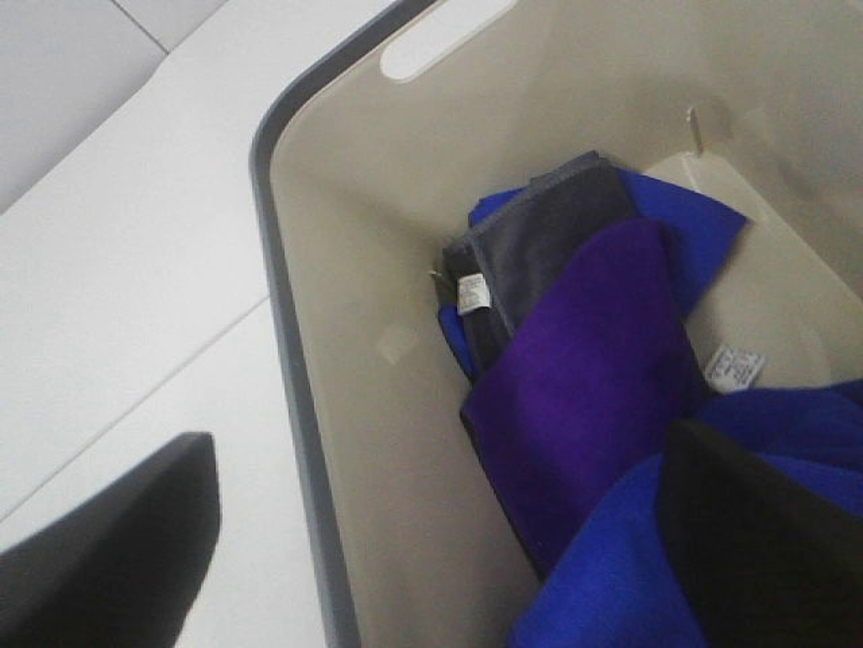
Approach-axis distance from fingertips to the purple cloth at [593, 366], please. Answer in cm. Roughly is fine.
21
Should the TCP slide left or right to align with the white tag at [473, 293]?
right
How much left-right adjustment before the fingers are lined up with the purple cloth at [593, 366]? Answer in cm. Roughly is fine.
right by 9
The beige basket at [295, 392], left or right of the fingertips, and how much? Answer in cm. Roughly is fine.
left by 5
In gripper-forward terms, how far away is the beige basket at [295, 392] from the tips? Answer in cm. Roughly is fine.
13
